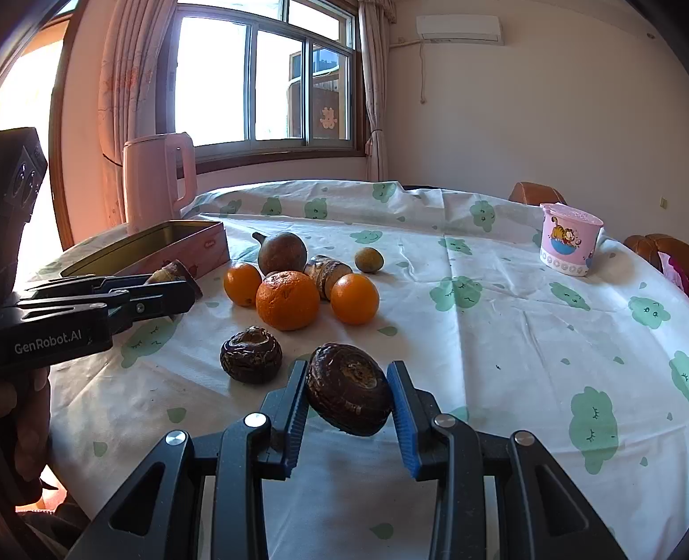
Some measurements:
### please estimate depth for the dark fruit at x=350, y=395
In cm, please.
Estimated at 9.0 cm.

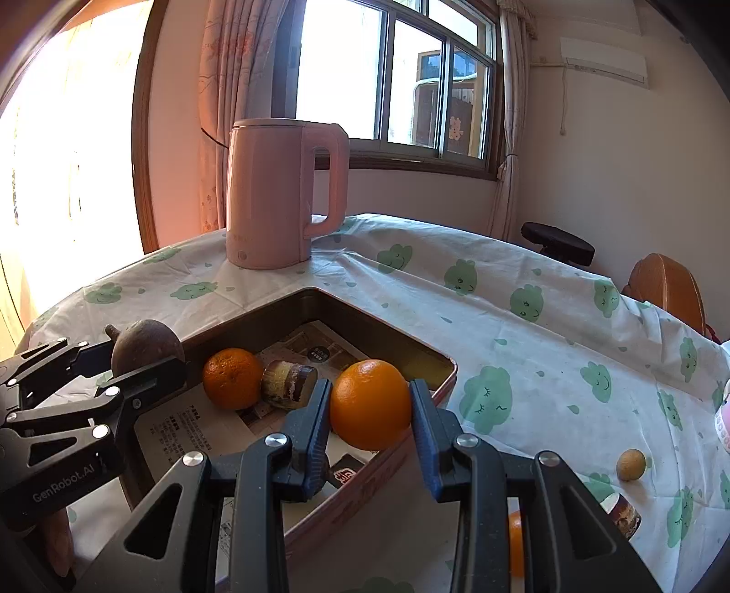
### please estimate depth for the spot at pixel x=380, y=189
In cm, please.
Estimated at 132.8 cm.

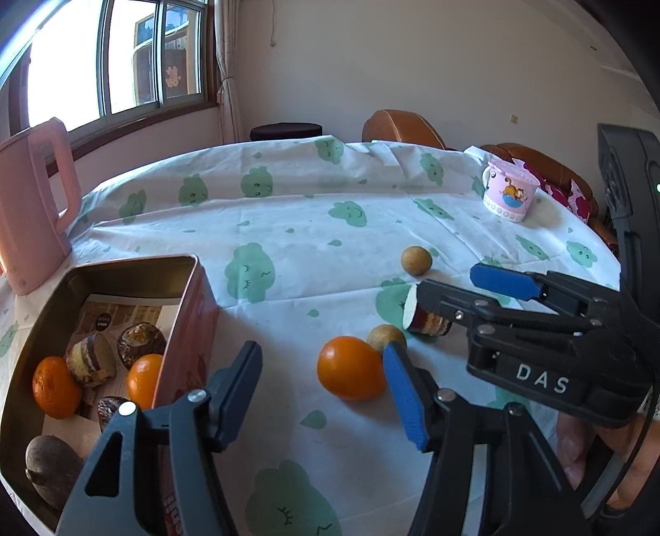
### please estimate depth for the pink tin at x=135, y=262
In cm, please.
Estimated at 14.6 cm.

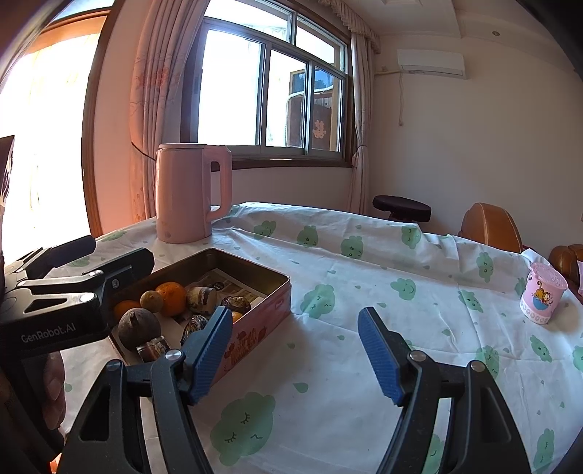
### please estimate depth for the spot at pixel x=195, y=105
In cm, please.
Estimated at 95.2 cm.

